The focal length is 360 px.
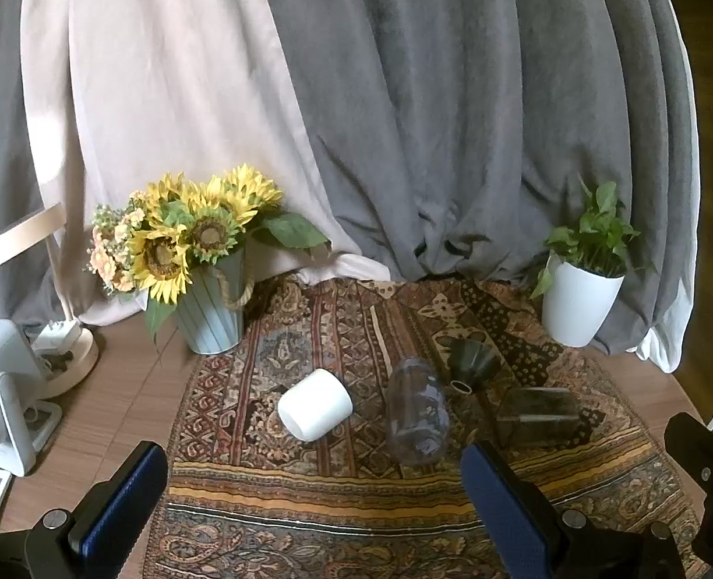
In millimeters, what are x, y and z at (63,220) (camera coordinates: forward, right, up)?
(403, -435, 126)

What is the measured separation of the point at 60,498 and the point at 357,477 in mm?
375

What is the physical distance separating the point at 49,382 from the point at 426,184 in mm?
690

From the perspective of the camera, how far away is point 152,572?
0.715 feet

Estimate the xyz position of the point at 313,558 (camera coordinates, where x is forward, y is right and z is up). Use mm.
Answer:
(258, -33, -245)

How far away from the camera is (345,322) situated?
1.970 ft

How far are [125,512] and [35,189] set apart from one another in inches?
30.59

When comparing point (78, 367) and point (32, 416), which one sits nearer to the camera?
point (32, 416)

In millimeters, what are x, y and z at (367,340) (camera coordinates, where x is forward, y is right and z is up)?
(558, 18, -79)

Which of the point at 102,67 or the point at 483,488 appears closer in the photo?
the point at 483,488

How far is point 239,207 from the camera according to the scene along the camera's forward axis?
17.55 inches

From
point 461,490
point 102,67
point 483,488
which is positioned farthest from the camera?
point 102,67

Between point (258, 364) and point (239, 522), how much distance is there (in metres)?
0.25

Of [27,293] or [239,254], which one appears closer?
[239,254]

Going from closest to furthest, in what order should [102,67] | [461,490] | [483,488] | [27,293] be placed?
[483,488] < [461,490] < [102,67] < [27,293]

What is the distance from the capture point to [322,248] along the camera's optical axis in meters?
0.63

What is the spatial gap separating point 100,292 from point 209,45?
544 mm

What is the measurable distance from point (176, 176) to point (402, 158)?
0.36 meters

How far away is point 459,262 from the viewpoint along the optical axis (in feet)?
2.12

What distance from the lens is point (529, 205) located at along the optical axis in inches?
24.27

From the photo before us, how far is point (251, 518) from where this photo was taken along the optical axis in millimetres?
291

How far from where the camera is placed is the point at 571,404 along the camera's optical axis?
356 mm

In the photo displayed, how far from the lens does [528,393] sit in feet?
1.22
